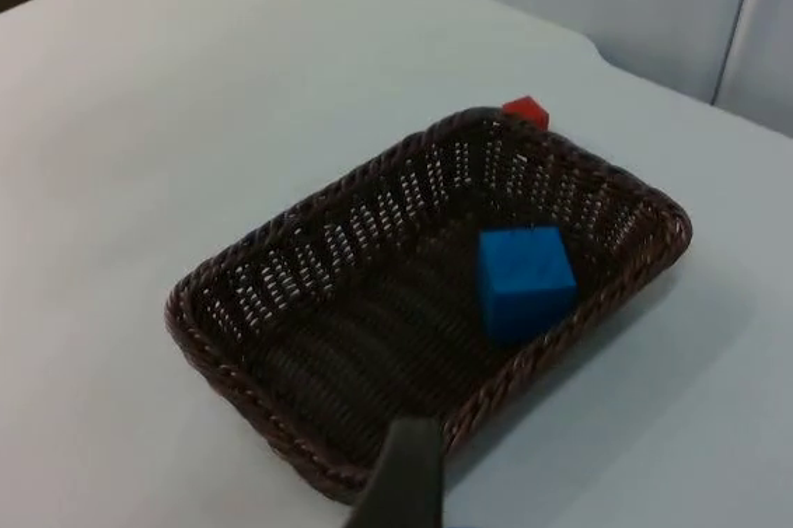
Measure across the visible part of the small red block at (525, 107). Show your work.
Real size ≈ 3.4 cm
Opposite edges: (510, 101), (548, 118)
Apparent size = sqrt((548 - 510)^2 + (118 - 101)^2) = 42 px
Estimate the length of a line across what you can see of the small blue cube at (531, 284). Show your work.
Real size ≈ 5.9 cm
Opposite edges: (479, 289), (575, 280)
Apparent size = sqrt((575 - 479)^2 + (289 - 280)^2) = 96 px
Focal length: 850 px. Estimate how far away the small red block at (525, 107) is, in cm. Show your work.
Depth = focal length * real size / apparent size = 850 * 3.4 / 42 = 68.8 cm
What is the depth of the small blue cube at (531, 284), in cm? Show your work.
Depth = focal length * real size / apparent size = 850 * 5.9 / 96 = 52.2 cm
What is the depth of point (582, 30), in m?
0.823
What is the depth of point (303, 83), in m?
0.772
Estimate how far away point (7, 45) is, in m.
0.827
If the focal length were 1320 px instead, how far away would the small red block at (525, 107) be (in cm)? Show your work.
Depth = focal length * real size / apparent size = 1320 * 3.4 / 42 = 106.9 cm
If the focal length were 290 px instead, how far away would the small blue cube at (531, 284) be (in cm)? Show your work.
Depth = focal length * real size / apparent size = 290 * 5.9 / 96 = 17.8 cm
